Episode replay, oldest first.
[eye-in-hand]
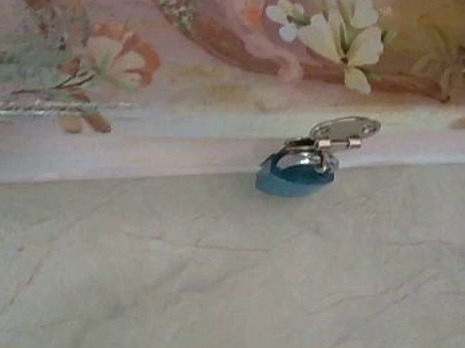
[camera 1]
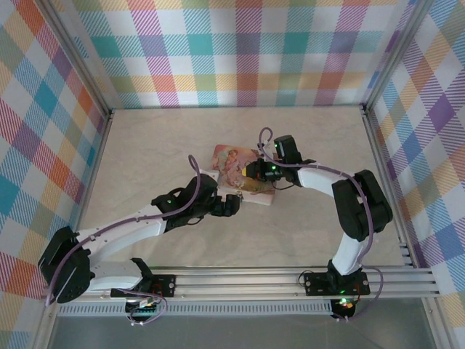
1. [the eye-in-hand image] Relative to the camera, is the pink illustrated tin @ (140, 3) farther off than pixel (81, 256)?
no
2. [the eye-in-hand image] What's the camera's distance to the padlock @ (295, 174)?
approximately 18.6 cm
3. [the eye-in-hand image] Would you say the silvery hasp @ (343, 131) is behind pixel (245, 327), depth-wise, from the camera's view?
no
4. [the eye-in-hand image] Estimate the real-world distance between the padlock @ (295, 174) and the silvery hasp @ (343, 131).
approximately 3.3 cm
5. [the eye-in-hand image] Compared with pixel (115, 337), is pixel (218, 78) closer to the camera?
yes
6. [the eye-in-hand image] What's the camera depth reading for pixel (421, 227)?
approximately 23.9 cm
